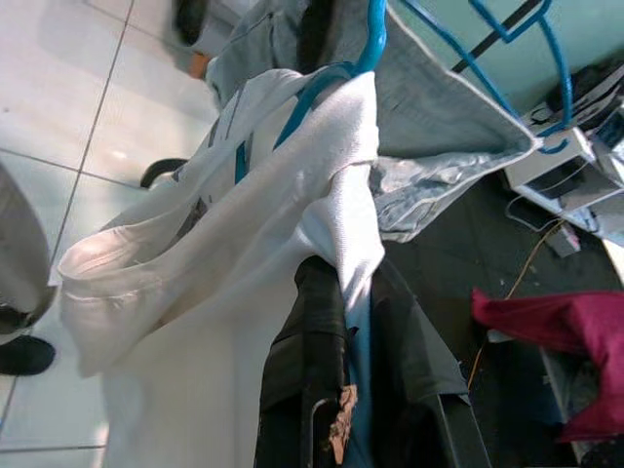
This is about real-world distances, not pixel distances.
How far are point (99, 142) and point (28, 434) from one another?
0.590 meters

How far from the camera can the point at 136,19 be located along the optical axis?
43.24 inches

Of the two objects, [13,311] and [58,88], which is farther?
[58,88]

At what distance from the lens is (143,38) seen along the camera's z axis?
1.083m

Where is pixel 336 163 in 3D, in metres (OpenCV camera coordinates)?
(0.006, -0.016, 0.097)

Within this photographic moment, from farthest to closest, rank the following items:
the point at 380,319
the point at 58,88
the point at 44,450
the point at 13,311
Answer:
the point at 58,88 > the point at 44,450 > the point at 13,311 > the point at 380,319

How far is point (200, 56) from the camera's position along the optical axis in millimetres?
1088

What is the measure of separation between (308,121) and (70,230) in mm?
842

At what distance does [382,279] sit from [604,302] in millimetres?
1235

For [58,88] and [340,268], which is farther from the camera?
[58,88]

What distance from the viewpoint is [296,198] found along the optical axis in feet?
0.356

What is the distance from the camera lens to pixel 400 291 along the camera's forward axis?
7.8 cm

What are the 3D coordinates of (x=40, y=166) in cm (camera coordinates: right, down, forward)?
(-56.3, -13.1, 81.1)

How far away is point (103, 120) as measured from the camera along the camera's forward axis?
0.921 m

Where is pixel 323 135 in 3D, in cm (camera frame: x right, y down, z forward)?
(0.3, -2.3, 9.7)

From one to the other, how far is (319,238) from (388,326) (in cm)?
2.5

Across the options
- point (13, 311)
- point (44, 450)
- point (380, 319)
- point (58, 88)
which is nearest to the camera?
point (380, 319)

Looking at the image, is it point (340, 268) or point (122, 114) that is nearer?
point (340, 268)

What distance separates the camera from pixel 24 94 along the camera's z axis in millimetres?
844

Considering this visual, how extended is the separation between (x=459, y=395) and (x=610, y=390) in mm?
1150

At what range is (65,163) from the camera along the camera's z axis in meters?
0.840

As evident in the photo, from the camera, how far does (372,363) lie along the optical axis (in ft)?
0.237
